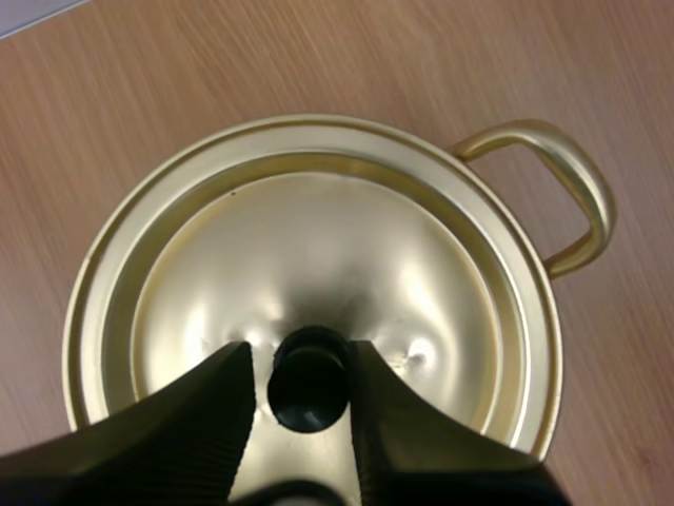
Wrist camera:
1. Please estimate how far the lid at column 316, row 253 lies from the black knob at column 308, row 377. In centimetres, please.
Roughly 4.7 cm.
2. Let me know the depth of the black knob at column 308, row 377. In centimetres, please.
Roughly 11.0 cm.
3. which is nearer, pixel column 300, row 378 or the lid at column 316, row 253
Pixel column 300, row 378.
